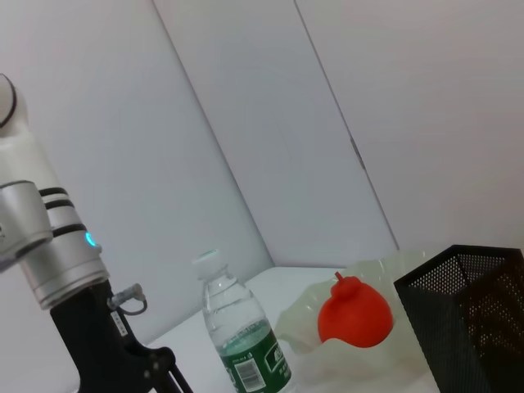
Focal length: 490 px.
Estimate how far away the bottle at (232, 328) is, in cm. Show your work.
Real span ≈ 5.8 cm
Edge pixels: (211, 339), (264, 314)
Span in pixels = √((264 − 211)² + (339 − 314)²) = 59 px
Distance from the camera = focal length × real span / span in pixels = 490 × 5.8 / 59 = 48.2 cm
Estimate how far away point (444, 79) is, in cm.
53.4
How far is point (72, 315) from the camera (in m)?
0.429
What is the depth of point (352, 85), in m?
0.648
